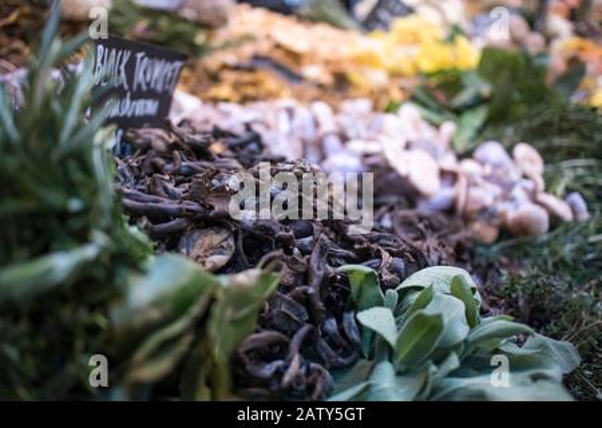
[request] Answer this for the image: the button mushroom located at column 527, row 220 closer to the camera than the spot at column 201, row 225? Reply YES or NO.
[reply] NO
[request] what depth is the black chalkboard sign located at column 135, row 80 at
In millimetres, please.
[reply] roughly 854 mm
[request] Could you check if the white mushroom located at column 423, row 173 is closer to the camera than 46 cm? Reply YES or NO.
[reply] NO
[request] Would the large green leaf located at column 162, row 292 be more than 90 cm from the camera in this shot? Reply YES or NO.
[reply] NO
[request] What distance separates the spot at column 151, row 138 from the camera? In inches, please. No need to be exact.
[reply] roughly 32 in
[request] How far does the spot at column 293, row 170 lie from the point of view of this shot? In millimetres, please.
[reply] roughly 747 mm
